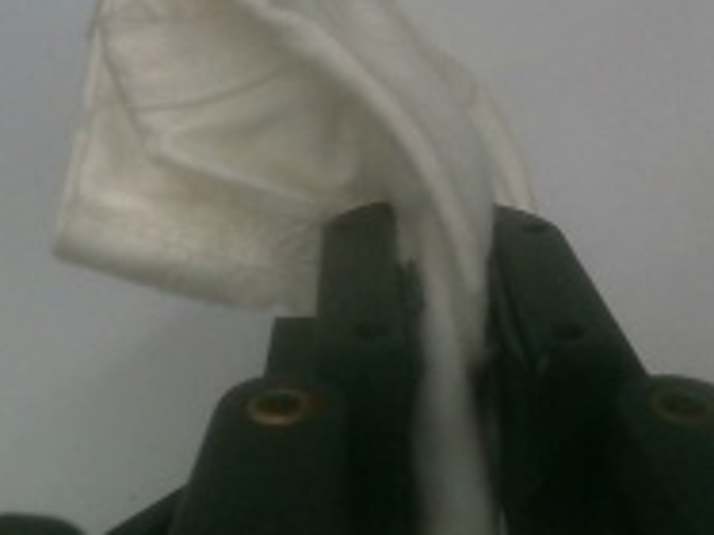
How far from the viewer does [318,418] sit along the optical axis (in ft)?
0.23

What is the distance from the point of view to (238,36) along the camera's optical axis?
0.381 ft

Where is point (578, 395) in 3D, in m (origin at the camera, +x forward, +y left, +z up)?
(0.077, -0.020, -0.012)

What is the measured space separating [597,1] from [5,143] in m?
0.23

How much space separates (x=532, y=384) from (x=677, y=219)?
260 mm

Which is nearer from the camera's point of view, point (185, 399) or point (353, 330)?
point (353, 330)

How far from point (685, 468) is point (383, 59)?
58 mm

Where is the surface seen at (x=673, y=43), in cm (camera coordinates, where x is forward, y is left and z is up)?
(33.0, -12.8, 9.0)

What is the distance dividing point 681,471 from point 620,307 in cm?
24.7

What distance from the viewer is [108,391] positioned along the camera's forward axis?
0.869 ft

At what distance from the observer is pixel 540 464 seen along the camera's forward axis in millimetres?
79

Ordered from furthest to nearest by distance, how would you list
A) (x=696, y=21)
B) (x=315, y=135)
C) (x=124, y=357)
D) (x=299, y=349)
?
(x=696, y=21), (x=124, y=357), (x=315, y=135), (x=299, y=349)

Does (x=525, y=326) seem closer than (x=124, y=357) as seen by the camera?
Yes

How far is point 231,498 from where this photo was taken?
0.06 m

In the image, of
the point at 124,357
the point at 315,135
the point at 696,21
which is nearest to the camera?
the point at 315,135

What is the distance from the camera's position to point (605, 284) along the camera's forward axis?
302 mm

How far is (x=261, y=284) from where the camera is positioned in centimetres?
12.7

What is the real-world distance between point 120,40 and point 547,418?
81 millimetres

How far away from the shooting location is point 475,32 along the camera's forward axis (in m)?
0.32

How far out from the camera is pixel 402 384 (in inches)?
3.13

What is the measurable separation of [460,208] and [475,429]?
25 millimetres

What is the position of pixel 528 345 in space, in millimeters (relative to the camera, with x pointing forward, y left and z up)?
(79, -16, -7)

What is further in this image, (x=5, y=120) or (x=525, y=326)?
(x=5, y=120)
